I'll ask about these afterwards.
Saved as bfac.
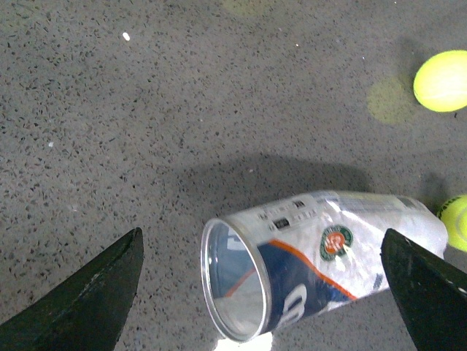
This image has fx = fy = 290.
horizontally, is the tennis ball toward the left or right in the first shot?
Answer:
right
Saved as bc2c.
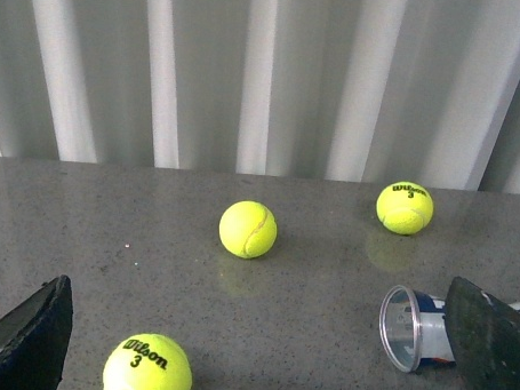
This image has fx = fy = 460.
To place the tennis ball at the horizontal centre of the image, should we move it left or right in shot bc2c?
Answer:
right
